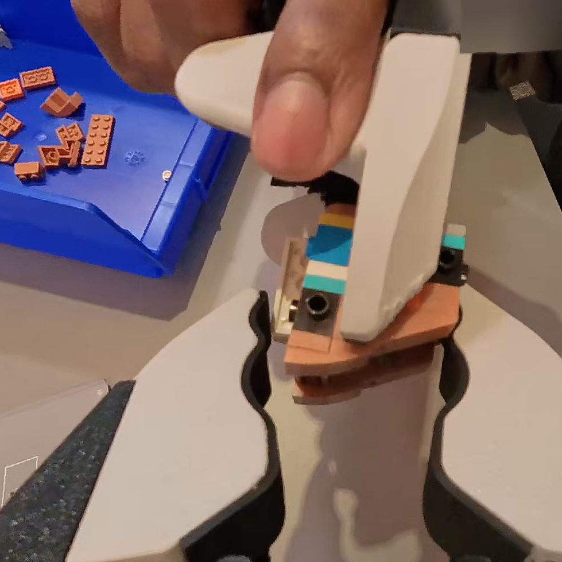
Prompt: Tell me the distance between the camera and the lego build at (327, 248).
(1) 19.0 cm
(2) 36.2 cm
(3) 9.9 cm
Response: (3)

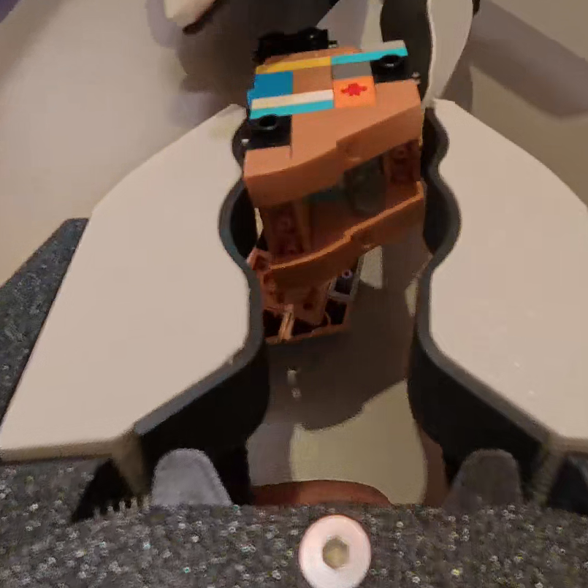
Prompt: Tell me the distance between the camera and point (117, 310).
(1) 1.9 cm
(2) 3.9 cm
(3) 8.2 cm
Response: (3)

